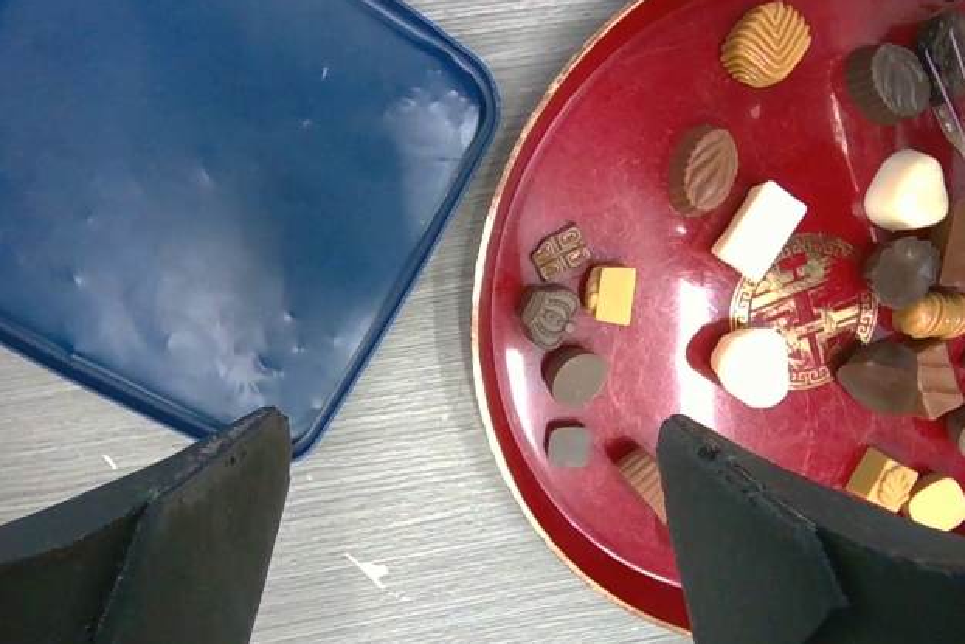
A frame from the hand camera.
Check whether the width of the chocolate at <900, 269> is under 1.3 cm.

no

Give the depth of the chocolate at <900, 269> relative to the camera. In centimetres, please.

27.8 cm

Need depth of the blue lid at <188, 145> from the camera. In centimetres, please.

25.8 cm

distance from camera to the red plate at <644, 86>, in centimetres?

27.1 cm

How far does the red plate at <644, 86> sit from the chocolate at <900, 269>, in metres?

0.131 m

